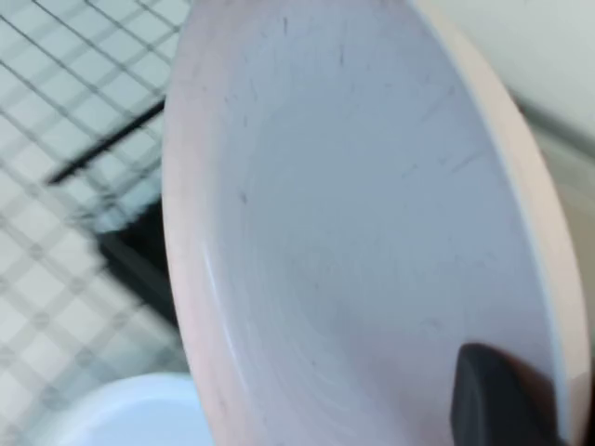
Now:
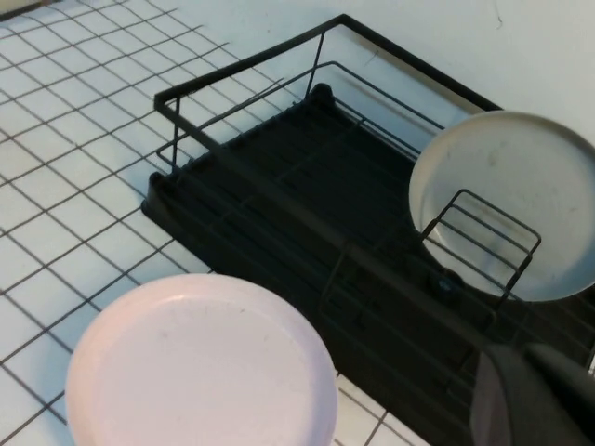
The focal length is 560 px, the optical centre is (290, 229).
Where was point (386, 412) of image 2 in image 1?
out of view
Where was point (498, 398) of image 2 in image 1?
on the gripper
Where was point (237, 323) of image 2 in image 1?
[188, 420]
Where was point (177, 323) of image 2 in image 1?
[120, 426]
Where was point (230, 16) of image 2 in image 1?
out of view
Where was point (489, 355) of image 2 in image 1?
on the gripper
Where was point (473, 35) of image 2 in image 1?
out of view
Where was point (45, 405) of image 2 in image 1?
out of view
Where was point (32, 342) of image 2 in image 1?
out of view
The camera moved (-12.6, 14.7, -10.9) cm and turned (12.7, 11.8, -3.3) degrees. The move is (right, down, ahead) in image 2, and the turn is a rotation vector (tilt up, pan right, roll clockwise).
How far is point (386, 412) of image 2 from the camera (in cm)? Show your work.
Match in image 1: out of view, so can't triangulate
Estimated depth ≈ 48.6 cm
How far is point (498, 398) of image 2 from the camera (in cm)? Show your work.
Match in image 1: it moves with the camera, so can't triangulate
Estimated depth ≈ 9.6 cm
